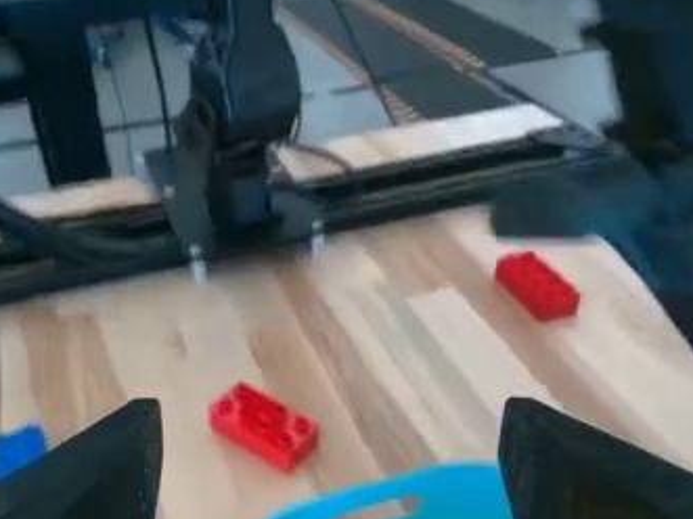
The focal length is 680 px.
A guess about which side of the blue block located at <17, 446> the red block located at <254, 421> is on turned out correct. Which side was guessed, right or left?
right
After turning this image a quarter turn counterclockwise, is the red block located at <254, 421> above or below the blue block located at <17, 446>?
above
